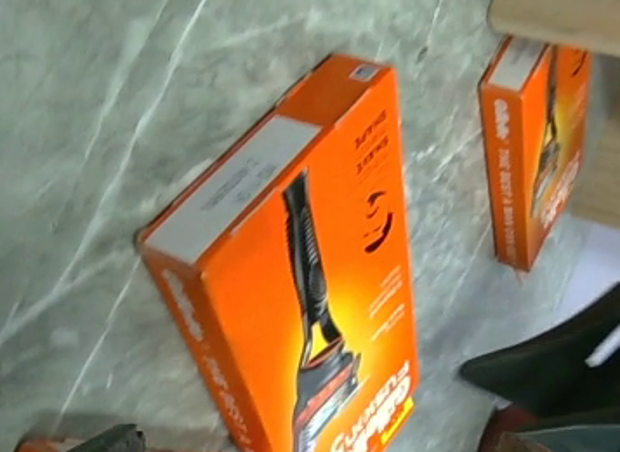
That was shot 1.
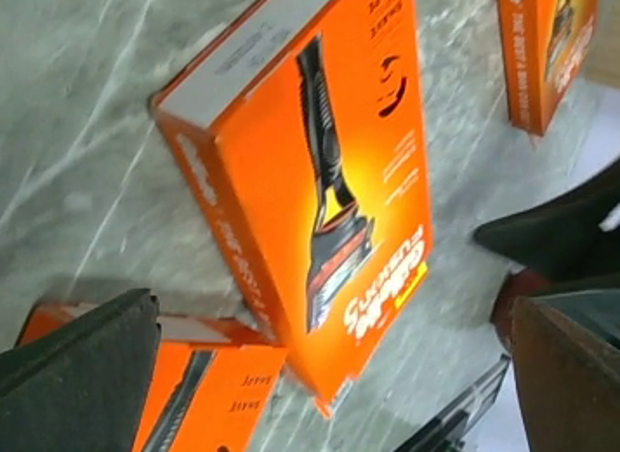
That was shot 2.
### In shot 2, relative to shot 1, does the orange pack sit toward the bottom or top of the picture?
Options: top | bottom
top

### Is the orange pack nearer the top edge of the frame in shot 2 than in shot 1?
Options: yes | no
yes

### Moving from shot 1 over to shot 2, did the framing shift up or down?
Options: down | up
down

